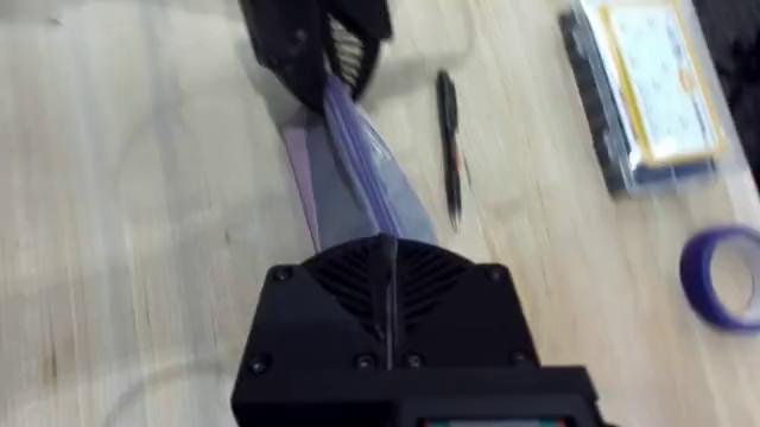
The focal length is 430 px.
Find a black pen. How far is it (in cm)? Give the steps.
Position in the image: (447, 90)
Endpoints: (445, 71), (457, 228)
Span in the image = √((457 - 445)² + (228 - 71)²) = 157 px
True span ≈ 14.4 cm
Depth = focal length × true span / span in the image = 430 × 14.4 / 157 = 39.4 cm
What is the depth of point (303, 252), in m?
0.35
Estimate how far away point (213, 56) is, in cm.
36.4
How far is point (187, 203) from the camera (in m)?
0.34
